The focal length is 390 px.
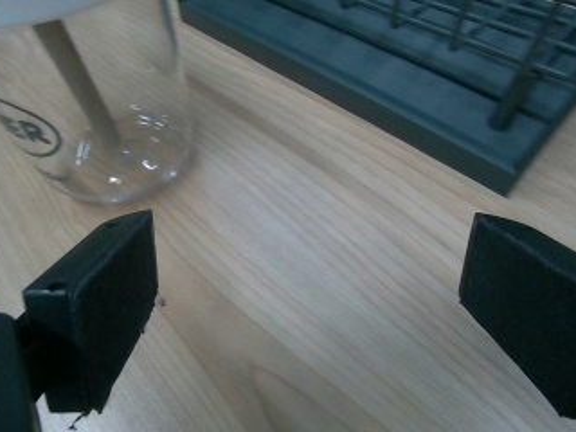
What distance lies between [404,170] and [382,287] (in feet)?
0.202

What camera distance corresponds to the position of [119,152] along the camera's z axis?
5.51 inches

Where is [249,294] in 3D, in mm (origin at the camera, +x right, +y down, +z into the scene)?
(-14, 29, 144)

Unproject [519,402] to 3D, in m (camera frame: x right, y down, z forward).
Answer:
(0.071, 0.057, 0.123)

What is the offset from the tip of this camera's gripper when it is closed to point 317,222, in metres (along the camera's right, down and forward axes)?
(0.009, -0.004, 0.051)

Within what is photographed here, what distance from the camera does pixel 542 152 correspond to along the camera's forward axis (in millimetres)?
188

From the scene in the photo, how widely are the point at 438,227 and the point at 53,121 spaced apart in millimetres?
146

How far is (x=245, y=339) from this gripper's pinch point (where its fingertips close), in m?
0.046

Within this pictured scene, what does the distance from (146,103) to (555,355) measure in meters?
0.131

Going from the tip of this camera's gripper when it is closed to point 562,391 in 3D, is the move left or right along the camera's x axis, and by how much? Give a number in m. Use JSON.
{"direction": "right", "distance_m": 0.044}

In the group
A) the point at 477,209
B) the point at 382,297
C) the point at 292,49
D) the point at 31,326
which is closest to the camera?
the point at 31,326

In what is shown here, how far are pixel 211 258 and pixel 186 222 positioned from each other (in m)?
0.022

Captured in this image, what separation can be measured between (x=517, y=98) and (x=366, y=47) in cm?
7.8

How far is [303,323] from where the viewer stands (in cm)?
13.8

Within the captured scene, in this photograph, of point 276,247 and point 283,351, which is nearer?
point 283,351

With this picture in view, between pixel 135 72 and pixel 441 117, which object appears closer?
pixel 135 72

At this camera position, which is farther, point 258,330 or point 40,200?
point 40,200

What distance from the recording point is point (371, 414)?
0.121 metres

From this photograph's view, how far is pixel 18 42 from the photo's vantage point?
9.7 cm

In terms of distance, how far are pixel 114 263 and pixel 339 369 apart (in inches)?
3.38

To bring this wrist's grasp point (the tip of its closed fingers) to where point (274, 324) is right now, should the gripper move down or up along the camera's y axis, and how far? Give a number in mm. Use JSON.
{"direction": "down", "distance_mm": 32}

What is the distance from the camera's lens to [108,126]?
0.130m

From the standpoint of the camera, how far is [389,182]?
177mm

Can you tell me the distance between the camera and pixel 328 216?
16.5 cm

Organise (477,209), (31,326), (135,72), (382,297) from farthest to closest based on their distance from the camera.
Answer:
(477,209)
(382,297)
(135,72)
(31,326)

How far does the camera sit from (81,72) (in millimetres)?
111

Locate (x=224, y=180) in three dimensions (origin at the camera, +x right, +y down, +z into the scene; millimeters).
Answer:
(-29, -16, 177)
